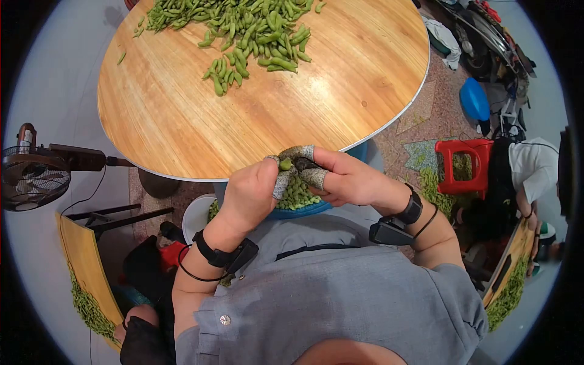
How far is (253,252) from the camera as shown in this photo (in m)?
0.303

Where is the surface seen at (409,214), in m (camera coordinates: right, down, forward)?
(0.170, 0.056, 0.221)

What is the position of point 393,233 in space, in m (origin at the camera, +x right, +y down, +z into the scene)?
(0.150, 0.085, 0.230)

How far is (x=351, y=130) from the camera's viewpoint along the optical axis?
31.4 centimetres

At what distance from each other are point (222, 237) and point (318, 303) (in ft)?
0.504

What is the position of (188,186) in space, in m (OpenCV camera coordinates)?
(-0.650, 0.078, 1.078)

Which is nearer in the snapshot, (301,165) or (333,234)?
(301,165)

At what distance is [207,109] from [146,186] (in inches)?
47.07

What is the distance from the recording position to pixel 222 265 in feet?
0.852

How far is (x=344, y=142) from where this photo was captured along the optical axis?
31.5 cm

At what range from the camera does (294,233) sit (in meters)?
0.325

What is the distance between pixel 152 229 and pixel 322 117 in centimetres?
143.5

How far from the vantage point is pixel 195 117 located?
1.028ft

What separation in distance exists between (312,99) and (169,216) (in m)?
1.239

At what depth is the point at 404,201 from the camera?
21.8 cm

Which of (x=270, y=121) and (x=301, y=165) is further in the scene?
(x=270, y=121)

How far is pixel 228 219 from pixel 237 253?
0.082 metres

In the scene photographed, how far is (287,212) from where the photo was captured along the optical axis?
47.0 cm

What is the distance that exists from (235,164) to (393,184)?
0.252 metres

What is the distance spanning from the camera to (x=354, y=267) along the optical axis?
182 millimetres
